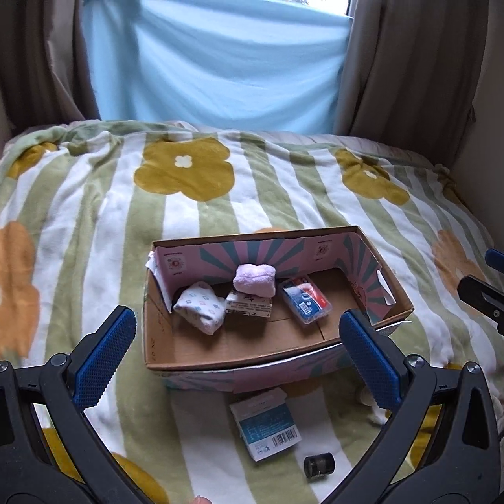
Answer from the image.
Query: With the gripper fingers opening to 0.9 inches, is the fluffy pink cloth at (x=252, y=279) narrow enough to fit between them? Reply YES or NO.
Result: NO
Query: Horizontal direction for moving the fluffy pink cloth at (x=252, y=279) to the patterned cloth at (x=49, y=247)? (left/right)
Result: left
